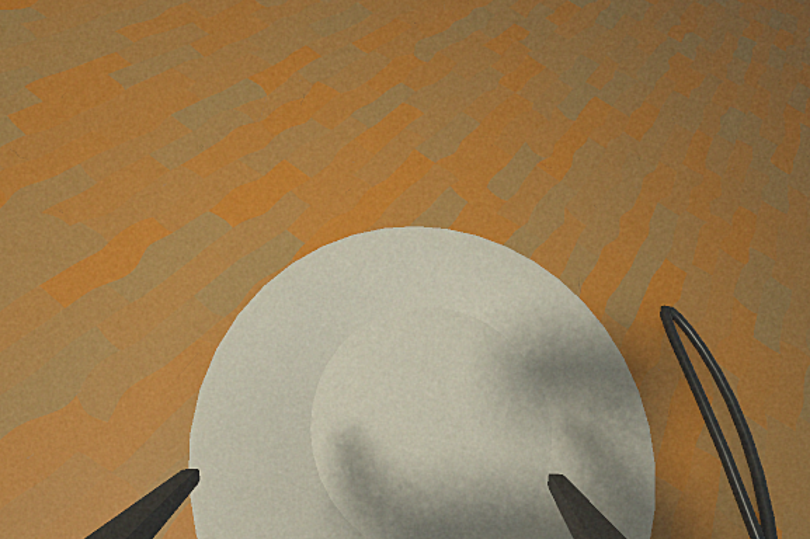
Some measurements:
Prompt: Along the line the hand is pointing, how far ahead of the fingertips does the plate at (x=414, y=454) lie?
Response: 0.075 metres

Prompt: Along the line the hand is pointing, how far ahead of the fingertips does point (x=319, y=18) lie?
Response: 0.297 metres

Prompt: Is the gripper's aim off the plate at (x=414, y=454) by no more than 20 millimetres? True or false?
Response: false

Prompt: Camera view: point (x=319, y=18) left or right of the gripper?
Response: left

